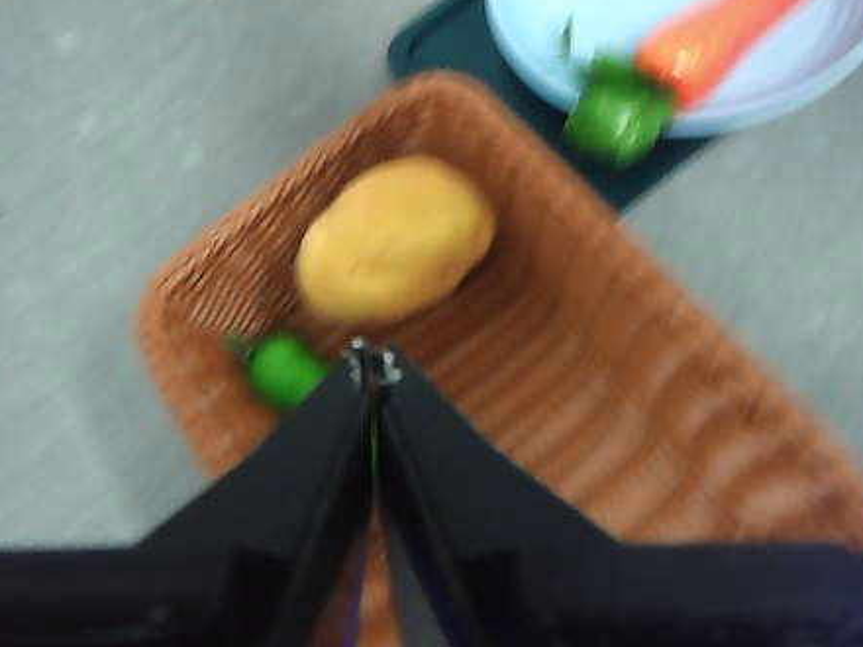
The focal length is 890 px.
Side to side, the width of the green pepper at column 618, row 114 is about 0.042 metres.
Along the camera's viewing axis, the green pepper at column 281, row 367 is 0.406 metres out.
